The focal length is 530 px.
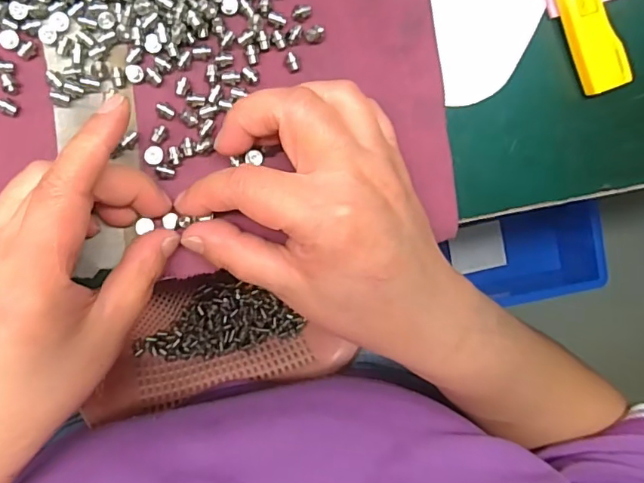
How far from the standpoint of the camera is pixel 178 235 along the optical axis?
238 mm

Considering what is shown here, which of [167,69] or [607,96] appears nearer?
[167,69]

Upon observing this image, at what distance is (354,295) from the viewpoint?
0.711ft

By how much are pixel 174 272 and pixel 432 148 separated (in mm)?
138

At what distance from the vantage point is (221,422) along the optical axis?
0.267 metres

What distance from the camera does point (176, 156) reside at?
0.237m

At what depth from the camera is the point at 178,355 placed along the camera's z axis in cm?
44.7

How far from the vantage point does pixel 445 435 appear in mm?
267

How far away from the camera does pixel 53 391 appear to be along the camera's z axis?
19.8 centimetres

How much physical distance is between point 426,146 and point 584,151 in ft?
0.278

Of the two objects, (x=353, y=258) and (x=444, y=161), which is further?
(x=444, y=161)

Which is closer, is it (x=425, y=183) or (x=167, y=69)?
(x=167, y=69)

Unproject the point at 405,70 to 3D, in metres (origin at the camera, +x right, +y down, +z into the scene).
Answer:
(0.039, -0.083, 0.255)

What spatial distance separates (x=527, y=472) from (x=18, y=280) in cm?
22.3

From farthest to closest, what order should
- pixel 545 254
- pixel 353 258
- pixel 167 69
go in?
pixel 545 254 → pixel 167 69 → pixel 353 258

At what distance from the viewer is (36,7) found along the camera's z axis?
0.217 m

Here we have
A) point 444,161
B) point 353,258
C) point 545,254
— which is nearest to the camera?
point 353,258

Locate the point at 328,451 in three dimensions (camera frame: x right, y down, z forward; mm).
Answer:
(1, 94, 253)

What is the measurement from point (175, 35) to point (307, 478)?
205 mm

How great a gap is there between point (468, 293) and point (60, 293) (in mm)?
175

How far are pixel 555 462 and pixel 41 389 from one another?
0.824 ft

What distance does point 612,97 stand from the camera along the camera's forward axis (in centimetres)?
28.3

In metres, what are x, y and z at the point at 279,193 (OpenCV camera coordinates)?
(-0.017, -0.020, 0.205)
